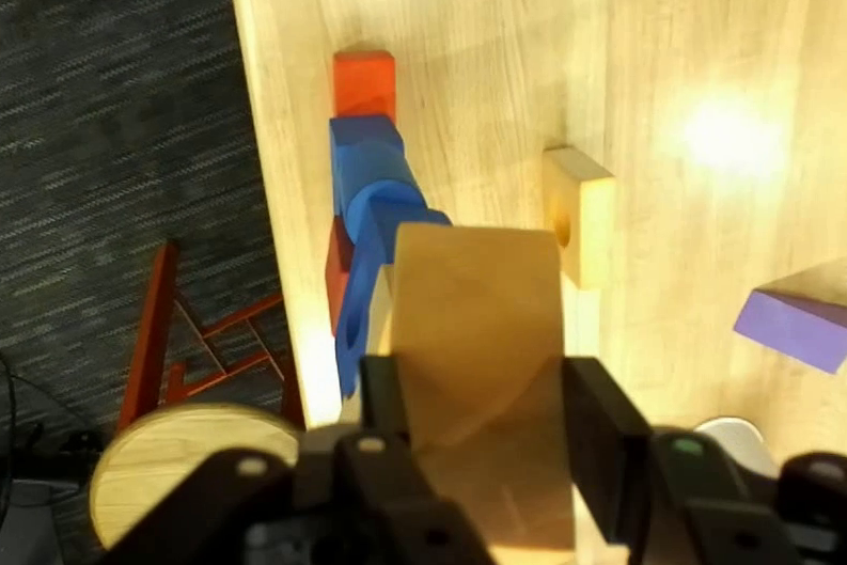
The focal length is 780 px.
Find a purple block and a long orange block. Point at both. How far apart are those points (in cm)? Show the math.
Purple block: at (805, 329), depth ≈ 58.5 cm
Long orange block: at (364, 69), depth ≈ 47.2 cm
Gap across the image ≈ 36.8 cm
Depth gap = 58.5 − 47.2 = 11.3 cm
Straight-line distance = √(gap across the image² + depth gap²) = √(36.8² + 11.3²) = 38.5 cm
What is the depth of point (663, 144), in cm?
54.7
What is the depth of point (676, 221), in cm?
57.4
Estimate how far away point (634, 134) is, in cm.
54.2
